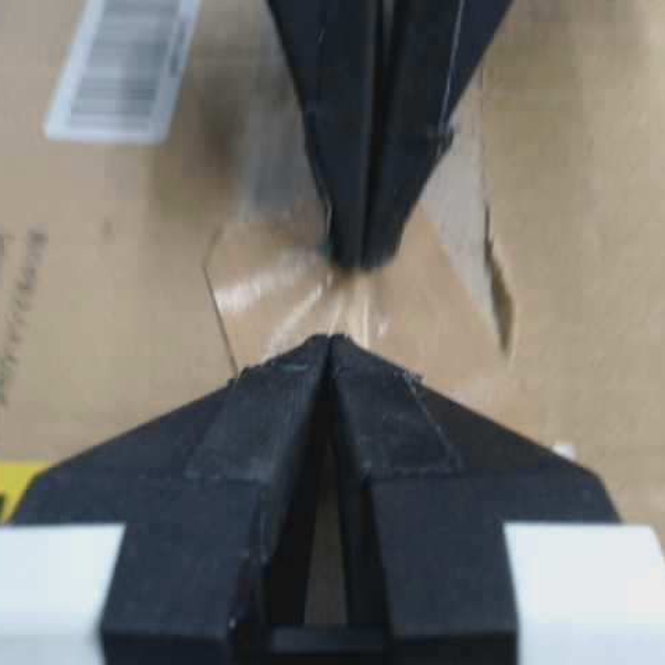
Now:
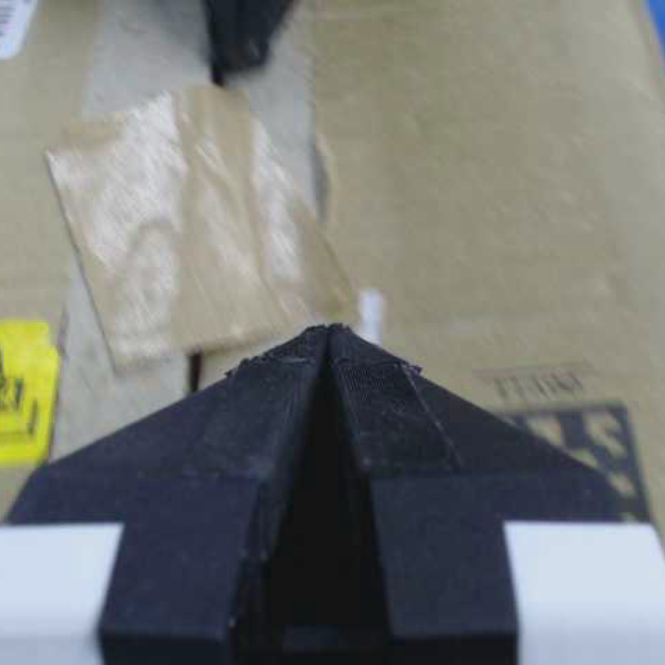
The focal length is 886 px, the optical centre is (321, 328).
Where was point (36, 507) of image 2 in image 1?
on the gripper
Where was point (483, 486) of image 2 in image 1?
on the gripper
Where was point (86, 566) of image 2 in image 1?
on the gripper
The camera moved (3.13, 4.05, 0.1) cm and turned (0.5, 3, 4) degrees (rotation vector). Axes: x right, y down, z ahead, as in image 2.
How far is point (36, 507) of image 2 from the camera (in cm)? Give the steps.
In image 1: it moves with the camera, so can't triangulate
Estimated depth ~ 7.1 cm
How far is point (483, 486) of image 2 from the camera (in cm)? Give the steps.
In image 1: it moves with the camera, so can't triangulate
Estimated depth ~ 7.4 cm
